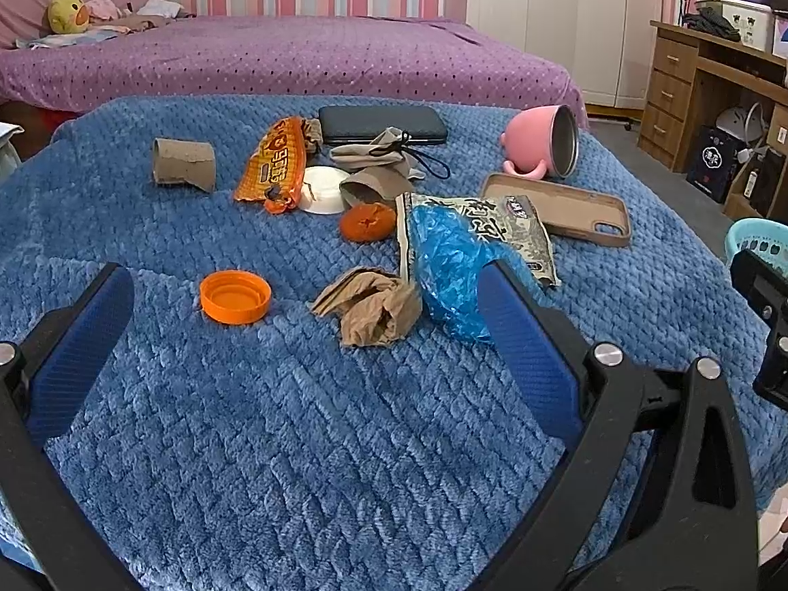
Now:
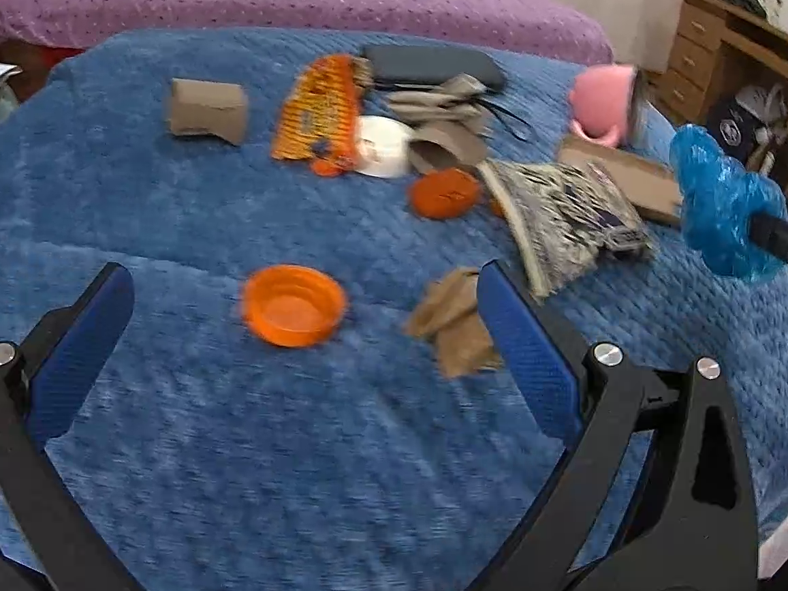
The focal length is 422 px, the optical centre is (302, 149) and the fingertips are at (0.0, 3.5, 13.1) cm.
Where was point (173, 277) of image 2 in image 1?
[150, 280]
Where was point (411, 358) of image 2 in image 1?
[322, 336]
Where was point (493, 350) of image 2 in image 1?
[383, 329]
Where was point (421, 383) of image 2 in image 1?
[329, 354]
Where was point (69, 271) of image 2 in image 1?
[74, 277]
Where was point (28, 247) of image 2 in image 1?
[42, 260]
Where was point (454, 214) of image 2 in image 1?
[374, 238]
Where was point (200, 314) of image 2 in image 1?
[168, 304]
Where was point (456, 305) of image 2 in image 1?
[346, 291]
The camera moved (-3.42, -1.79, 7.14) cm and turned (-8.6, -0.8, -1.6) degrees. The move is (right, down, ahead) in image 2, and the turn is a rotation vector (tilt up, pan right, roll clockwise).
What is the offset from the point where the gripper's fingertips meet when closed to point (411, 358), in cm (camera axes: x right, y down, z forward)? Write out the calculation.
In image 1: (322, 336)
Lens distortion: too large to triangulate
Depth: about 15.7 cm
Right of the camera: about 4.5 cm
Down from the camera: about 8.8 cm
Offset = (right, down, depth) - fingertips = (4.5, 8.8, 15.7) - (0.0, 3.5, 13.1) = (4.5, 5.3, 2.6) cm
Between the fingers? no
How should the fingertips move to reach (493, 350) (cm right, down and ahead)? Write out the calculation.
In image 1: (383, 329)
Lens distortion: too large to triangulate
Depth: about 13.8 cm
Right of the camera: about 7.4 cm
Down from the camera: about 7.8 cm
Offset = (right, down, depth) - fingertips = (7.4, 7.8, 13.8) - (0.0, 3.5, 13.1) = (7.4, 4.3, 0.7) cm
Between the fingers? no
